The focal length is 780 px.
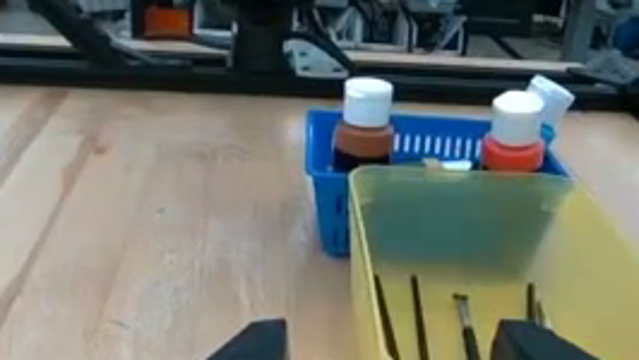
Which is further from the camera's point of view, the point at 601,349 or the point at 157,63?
the point at 157,63

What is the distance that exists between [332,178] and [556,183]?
12.2 centimetres

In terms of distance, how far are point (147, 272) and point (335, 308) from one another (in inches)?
4.21

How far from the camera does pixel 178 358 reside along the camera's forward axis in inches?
14.30

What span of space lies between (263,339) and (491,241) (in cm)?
36.0

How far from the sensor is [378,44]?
2.413 m

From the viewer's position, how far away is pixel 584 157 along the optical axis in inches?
25.71

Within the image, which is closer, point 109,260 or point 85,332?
point 85,332

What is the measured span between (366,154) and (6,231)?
0.220 metres

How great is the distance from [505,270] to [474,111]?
0.324m

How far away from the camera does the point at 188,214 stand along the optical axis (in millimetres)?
502

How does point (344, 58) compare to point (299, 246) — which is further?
point (344, 58)

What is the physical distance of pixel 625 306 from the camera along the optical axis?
338 mm

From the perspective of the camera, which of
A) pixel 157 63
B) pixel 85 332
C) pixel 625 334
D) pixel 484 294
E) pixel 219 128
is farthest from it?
pixel 157 63

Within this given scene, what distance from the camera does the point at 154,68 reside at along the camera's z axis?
2.400 feet

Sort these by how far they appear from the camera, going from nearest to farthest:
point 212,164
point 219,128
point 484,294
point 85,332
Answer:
point 85,332, point 484,294, point 212,164, point 219,128

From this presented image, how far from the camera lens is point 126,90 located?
0.729m

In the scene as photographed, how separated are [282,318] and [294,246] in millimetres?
79

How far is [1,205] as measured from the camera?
497mm

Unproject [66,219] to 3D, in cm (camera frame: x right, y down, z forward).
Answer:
(-15.8, 2.5, 48.3)

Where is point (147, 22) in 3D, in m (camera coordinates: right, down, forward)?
(-0.600, -0.547, 2.742)

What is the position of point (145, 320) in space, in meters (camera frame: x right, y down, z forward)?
(-0.088, 0.071, 0.390)

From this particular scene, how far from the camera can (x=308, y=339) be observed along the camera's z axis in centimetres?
38.5
